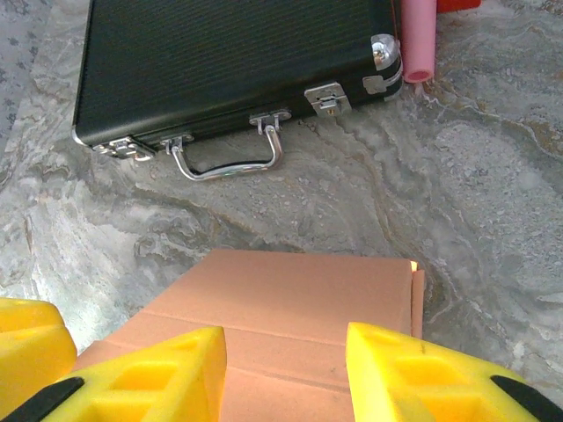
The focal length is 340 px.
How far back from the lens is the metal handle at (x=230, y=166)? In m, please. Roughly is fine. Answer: Approx. 0.30 m
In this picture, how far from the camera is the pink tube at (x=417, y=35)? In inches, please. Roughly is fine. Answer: Approx. 10 in
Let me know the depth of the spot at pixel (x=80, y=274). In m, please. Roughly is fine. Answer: Approx. 0.37 m
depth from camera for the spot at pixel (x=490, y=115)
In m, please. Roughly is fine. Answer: Approx. 0.24 m
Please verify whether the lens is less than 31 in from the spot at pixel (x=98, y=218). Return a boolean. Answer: True
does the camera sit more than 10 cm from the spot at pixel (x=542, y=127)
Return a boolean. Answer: True
